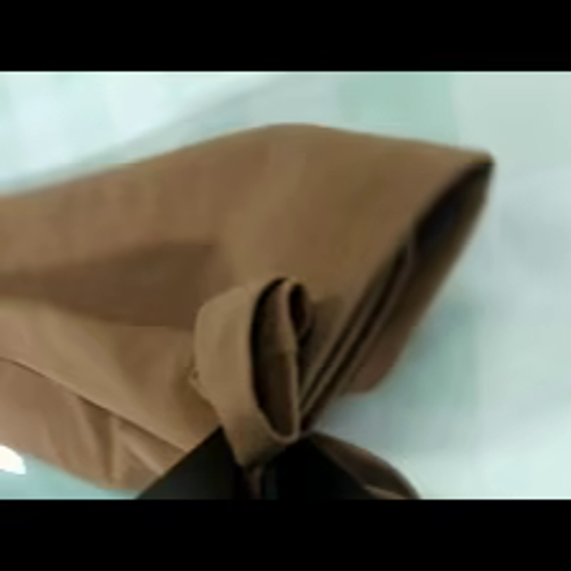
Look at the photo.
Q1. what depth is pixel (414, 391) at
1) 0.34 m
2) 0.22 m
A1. 2)

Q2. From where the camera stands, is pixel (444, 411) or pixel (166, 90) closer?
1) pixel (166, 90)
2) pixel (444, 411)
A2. 2)

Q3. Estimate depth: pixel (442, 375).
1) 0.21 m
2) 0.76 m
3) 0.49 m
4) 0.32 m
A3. 1)

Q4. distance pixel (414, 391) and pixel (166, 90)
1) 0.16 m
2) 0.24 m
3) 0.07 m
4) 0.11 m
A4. 1)

